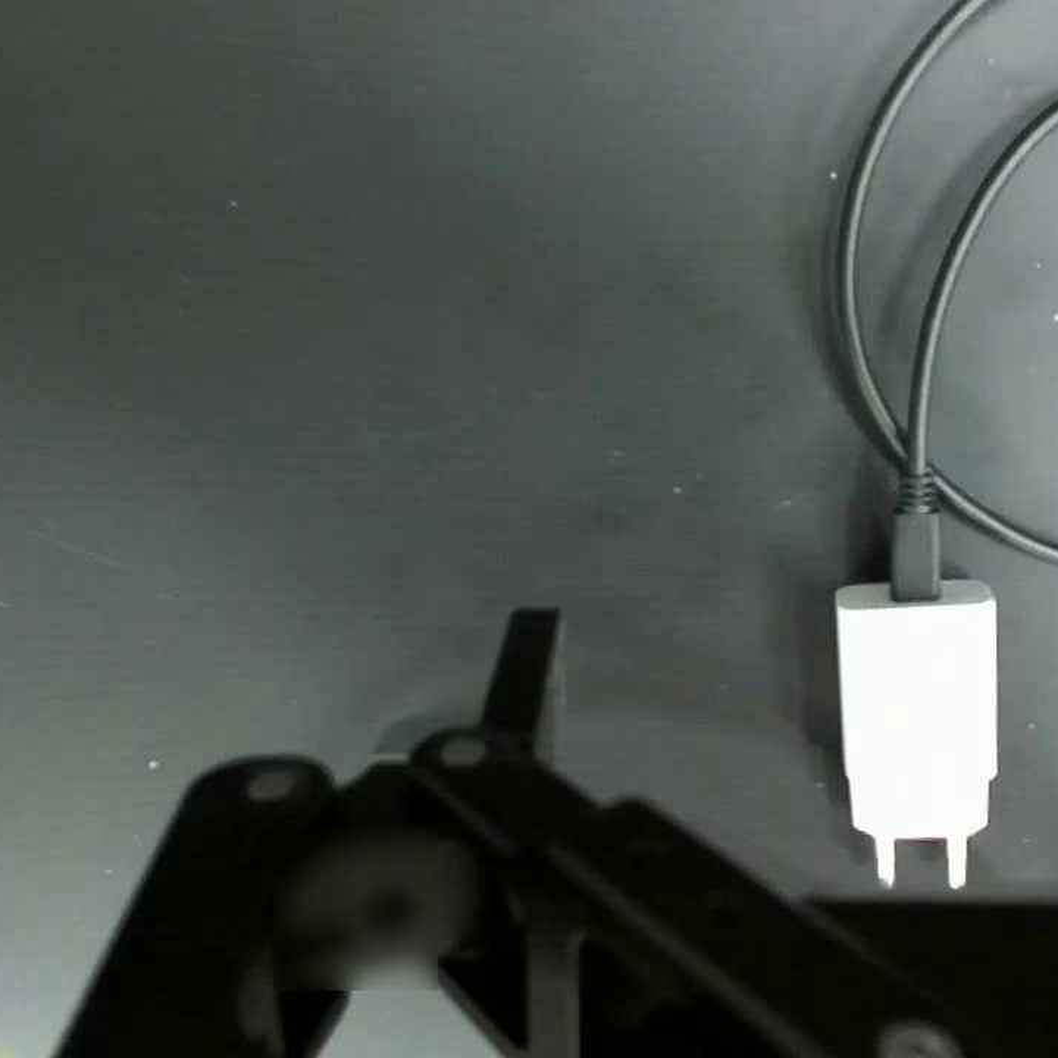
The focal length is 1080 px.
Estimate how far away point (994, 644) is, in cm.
27.0
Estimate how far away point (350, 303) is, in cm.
28.7
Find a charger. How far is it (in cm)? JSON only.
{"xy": [917, 710], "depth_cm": 27.4}
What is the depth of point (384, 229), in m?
0.280
